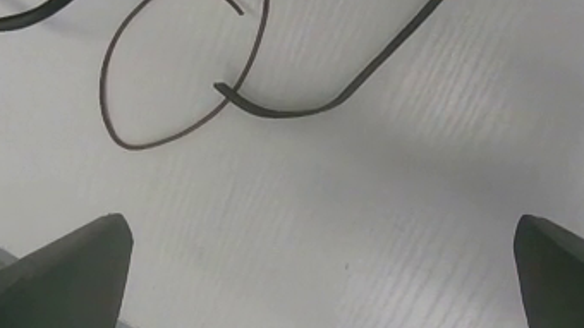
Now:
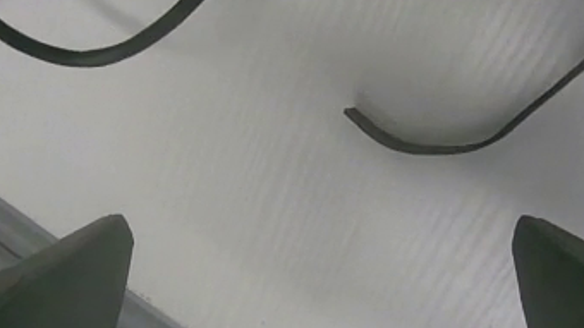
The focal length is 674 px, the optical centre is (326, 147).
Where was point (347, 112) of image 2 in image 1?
[217, 86]
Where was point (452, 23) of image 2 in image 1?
[297, 7]
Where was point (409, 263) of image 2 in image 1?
[274, 213]
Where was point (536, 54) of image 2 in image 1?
[363, 28]
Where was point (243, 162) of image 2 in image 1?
[132, 136]
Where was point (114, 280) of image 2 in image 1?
on the gripper
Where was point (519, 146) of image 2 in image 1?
[355, 105]
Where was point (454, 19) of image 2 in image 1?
[299, 4]
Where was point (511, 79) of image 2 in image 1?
[345, 50]
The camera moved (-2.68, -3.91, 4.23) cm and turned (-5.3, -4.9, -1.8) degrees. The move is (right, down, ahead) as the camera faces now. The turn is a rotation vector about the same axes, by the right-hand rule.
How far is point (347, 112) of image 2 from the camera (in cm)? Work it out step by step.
Match in image 1: (217, 86)
Lens distortion: small
Corrected for the turn = (217, 86) rotated by (5.3, 4.9, 1.8) degrees = (277, 21)
Disparity in y = 21 - 112 = -91 px
Pixels from centre = 21 - 147 = -126 px
Depth = (focal length · move down - pixels from centre · move ahead) / disparity = (674 · (-3.91) - (-126) · 4.23) / (-91) = (-2635.34 - (-532.98)) / (-91) = -2102.36 / (-91) = 23.1 cm
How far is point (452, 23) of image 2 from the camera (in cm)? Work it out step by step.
Match in image 1: (297, 7)
Lens distortion: small
Corrected for the turn = (297, 7) rotated by (5.3, 4.9, 1.8) degrees = (360, -60)
Disparity in x = 360 - 452 = -92 px
Pixels from centre = 360 - 326 = 34 px
Depth = (focal length · move right - pixels from centre · move ahead) / disparity = (674 · (-2.68) - 34 · 4.23) / (-92) = (-1806.32 - 143.82) / (-92) = -1950.14 / (-92) = 21.2 cm
